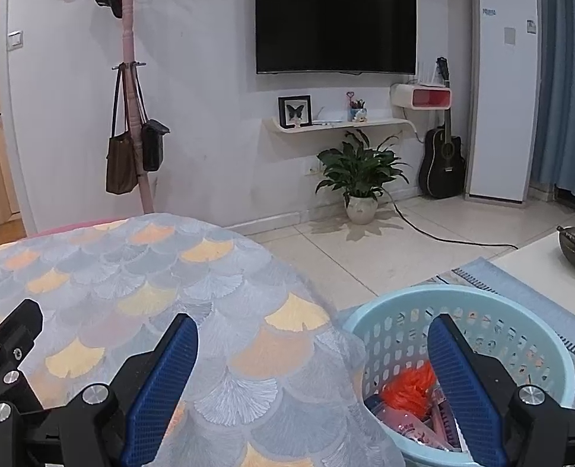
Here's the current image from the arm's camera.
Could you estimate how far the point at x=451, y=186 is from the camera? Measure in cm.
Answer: 250.2 cm from the camera.
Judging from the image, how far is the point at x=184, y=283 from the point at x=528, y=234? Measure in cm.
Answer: Looks like 224.4 cm.
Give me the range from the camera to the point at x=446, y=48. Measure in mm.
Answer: Around 2198 mm.
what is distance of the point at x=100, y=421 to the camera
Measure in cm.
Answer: Somewhere near 6.8 cm.
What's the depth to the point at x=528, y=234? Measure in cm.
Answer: 192.2 cm or so.
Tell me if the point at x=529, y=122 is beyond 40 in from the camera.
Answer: Yes.
